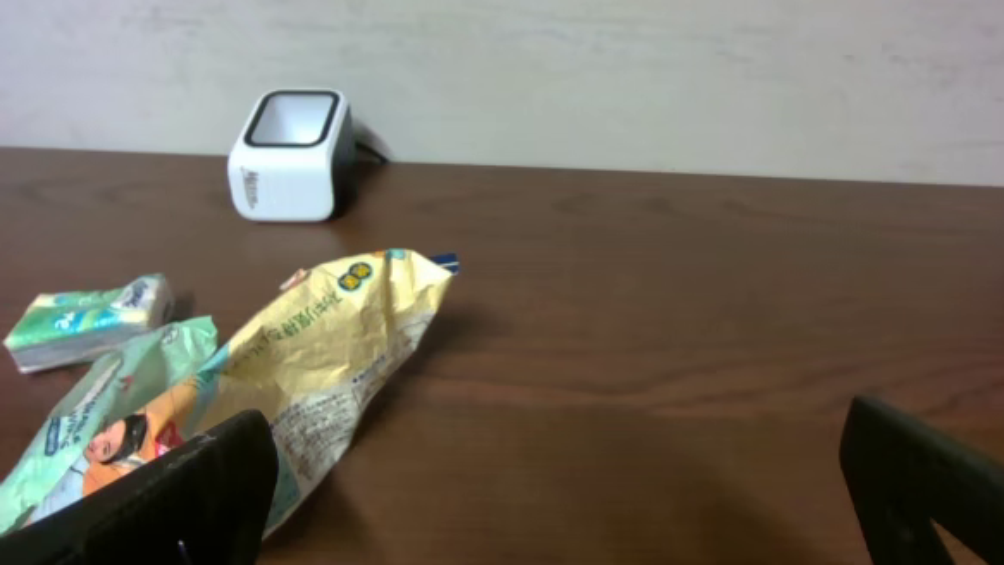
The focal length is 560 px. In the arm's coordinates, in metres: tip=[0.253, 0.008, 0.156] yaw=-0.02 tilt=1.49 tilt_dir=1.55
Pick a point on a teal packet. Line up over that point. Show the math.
Teal packet: at (131, 374)
Going straight down, the gripper lands: below the picture
Gap right in the picture ≈ -0.203 m
Gap up in the picture ≈ 0.141 m
Picture right, in the arm's axes = (cos(yaw), sin(yaw)) = (cos(-0.02), sin(-0.02)) = (1.000, -0.020)
Picture up, in the arm's axes = (-sin(yaw), cos(yaw)) = (0.020, 1.000)
Move = gap right × picture right + gap up × picture up = -0.203 × (1.000, -0.020) + 0.141 × (0.020, 1.000) = (-0.200, 0.145) m
New position = tip + move = (0.253, 0.008) + (-0.200, 0.145) = (0.053, 0.153) m
Distance to move = √((-0.200)² + 0.145²) = 0.247 m
Already lined up (within 0.02 m)? 0.247 ≥ 0.02, so no
